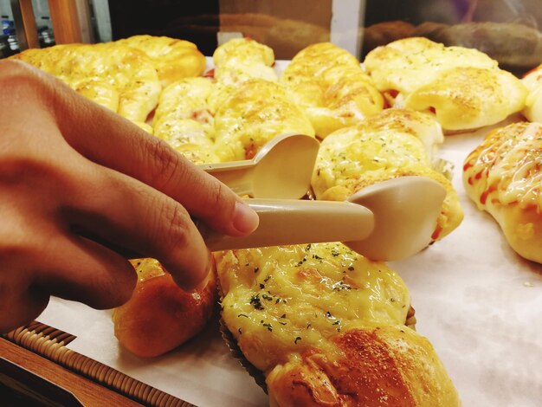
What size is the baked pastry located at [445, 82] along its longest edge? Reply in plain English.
Looks like 5.1 in.
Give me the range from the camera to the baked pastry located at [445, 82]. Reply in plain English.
Depth: 20.6 in.
